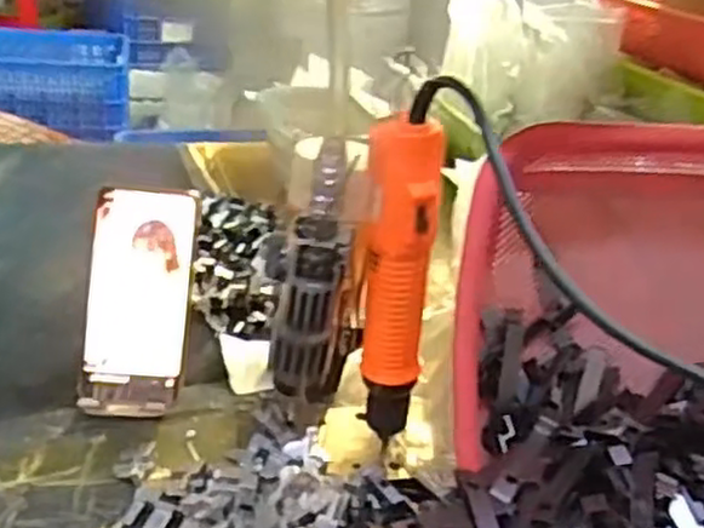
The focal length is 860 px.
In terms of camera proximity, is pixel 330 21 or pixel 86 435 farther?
pixel 330 21

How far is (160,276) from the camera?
0.661 m

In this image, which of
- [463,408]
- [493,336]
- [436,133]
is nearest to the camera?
[436,133]

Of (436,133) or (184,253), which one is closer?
(436,133)

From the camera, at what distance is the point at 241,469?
576mm

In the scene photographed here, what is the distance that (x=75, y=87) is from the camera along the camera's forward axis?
2.511 metres

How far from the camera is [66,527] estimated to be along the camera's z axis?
565 millimetres

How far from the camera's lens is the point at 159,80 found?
281.5 centimetres

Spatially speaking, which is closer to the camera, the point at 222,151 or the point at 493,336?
the point at 493,336

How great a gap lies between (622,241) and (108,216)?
1.323 feet

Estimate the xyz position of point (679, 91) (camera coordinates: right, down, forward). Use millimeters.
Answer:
(418, -221, 1088)

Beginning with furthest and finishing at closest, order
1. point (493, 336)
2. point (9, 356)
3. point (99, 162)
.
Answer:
point (99, 162) > point (9, 356) > point (493, 336)

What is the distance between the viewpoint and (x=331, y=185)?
1.599 ft

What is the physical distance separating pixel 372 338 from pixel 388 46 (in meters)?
2.269

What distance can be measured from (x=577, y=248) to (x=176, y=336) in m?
0.322

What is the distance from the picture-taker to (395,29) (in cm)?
268.8

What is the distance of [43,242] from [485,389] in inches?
20.68

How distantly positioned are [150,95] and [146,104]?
4.3 cm

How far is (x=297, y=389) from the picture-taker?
590 mm

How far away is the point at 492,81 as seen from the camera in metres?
1.202

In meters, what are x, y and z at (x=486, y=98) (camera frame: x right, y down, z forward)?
(0.192, -0.236, 1.219)

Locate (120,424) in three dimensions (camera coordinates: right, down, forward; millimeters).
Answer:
(-180, 125, 669)

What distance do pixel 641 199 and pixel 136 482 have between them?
43.5cm
